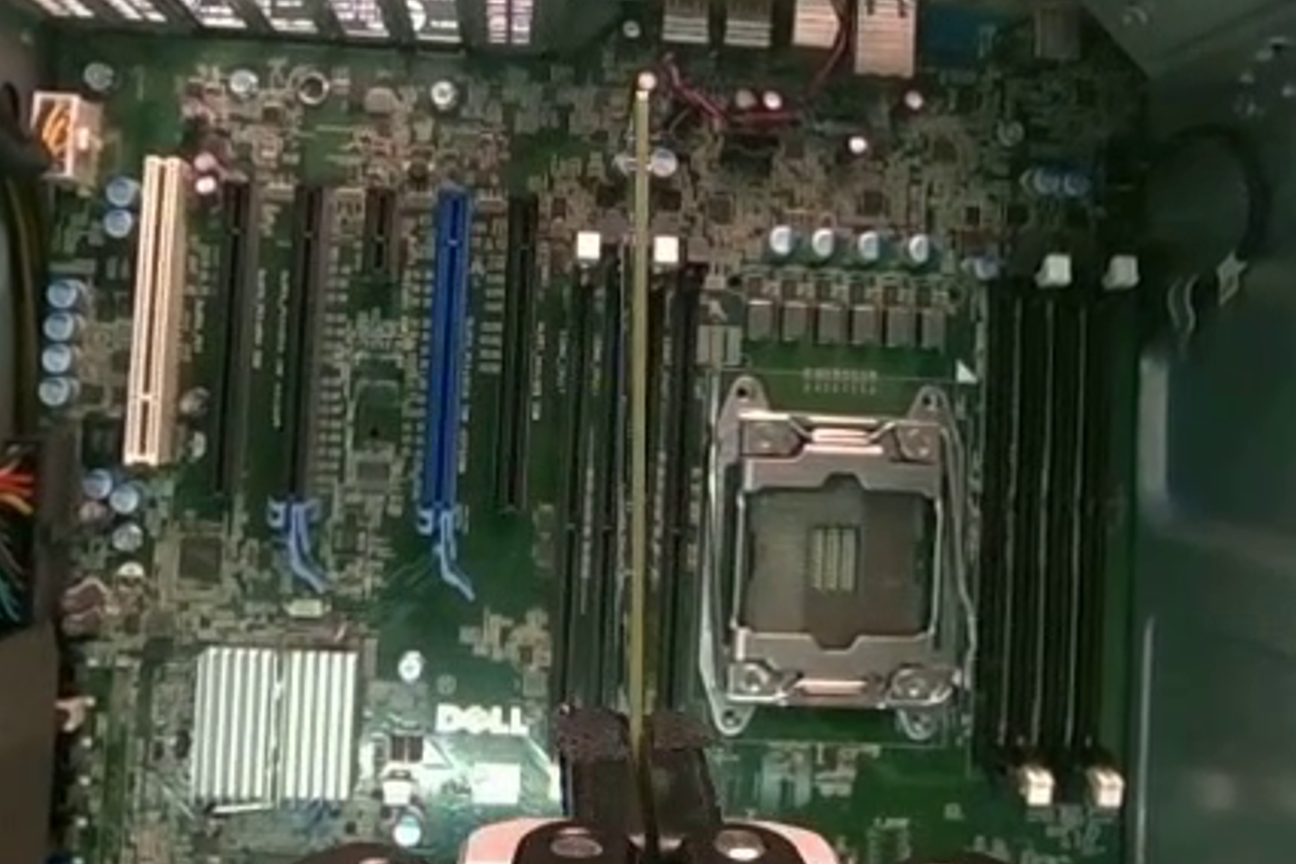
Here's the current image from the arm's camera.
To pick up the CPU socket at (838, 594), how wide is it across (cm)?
7.7cm
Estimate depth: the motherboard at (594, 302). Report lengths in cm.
35.3cm
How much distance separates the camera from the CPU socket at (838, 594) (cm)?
35.0cm
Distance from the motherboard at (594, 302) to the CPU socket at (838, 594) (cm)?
11.1cm
